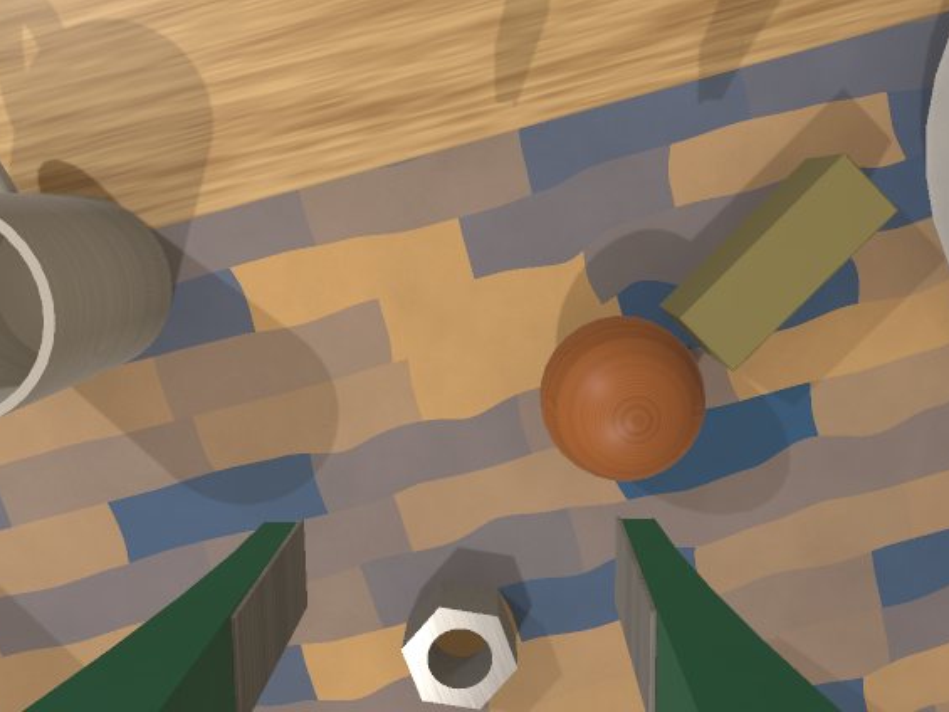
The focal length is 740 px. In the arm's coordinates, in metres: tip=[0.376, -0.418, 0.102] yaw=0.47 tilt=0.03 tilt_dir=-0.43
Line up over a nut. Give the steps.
Nut: at (454, 670)
Where the gripper would land: (476, 384)
Error right in the picture ≈ -0.010 m
Error up in the picture ≈ -0.113 m
Picture right, in the arm's axes = (cos(yaw), sin(yaw)) = (cos(0.47), sin(0.47)) = (0.892, 0.453)
Picture up, in the arm's axes = (-sin(yaw), cos(yaw)) = (-0.453, 0.892)
Move = error right × picture right + error up × picture up = -0.010 × (0.892, 0.453) + (-0.113) × (-0.453, 0.892) = (0.042, -0.105) m
Target = tip + move = (0.376, -0.418) + (0.042, -0.105) = (0.418, -0.523) m
Length of the move = √(0.042² + (-0.105)²) = 0.113 m
Lined up before moving (within 0.02 m)? 0.113 ≥ 0.02, so no
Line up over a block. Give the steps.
Block: at (778, 257)
Where the gripper would land: (476, 384)
Error right in the picture ≈ 0.102 m
Error up in the picture ≈ 0.050 m
Picture right, in the arm's axes = (cos(yaw), sin(yaw)) = (cos(0.47), sin(0.47)) = (0.892, 0.453)
Picture up, in the arm's axes = (-sin(yaw), cos(yaw)) = (-0.453, 0.892)
Move = error right × picture right + error up × picture up = 0.102 × (0.892, 0.453) + 0.050 × (-0.453, 0.892) = (0.068, 0.091) m
Target = tip + move = (0.376, -0.418) + (0.068, 0.091) = (0.444, -0.327) m
Length of the move = √(0.068² + 0.091²) = 0.114 m
Lined up before moving (within 0.02 m)? 0.114 ≥ 0.02, so no
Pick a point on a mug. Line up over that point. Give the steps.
Mug: at (79, 284)
Where the gripper would land: (476, 384)
Error right in the picture ≈ -0.115 m
Error up in the picture ≈ 0.046 m
Picture right, in the arm's axes = (cos(yaw), sin(yaw)) = (cos(0.47), sin(0.47)) = (0.892, 0.453)
Picture up, in the arm's axes = (-sin(yaw), cos(yaw)) = (-0.453, 0.892)
Move = error right × picture right + error up × picture up = -0.115 × (0.892, 0.453) + 0.046 × (-0.453, 0.892) = (-0.123, -0.011) m
Target = tip + move = (0.376, -0.418) + (-0.123, -0.011) = (0.253, -0.429) m
Length of the move = √((-0.123)² + (-0.011)²) = 0.123 m
Lined up before moving (within 0.02 m)? 0.123 ≥ 0.02, so no
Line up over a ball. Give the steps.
Ball: at (622, 398)
Where the gripper would land: (476, 384)
Error right in the picture ≈ 0.046 m
Error up in the picture ≈ 0.009 m
Picture right, in the arm's axes = (cos(yaw), sin(yaw)) = (cos(0.47), sin(0.47)) = (0.892, 0.453)
Picture up, in the arm's axes = (-sin(yaw), cos(yaw)) = (-0.453, 0.892)
Move = error right × picture right + error up × picture up = 0.046 × (0.892, 0.453) + 0.009 × (-0.453, 0.892) = (0.037, 0.029) m
Target = tip + move = (0.376, -0.418) + (0.037, 0.029) = (0.413, -0.389) m
Length of the move = √(0.037² + 0.029²) = 0.047 m
Lined up before moving (within 0.02 m)? 0.047 ≥ 0.02, so no
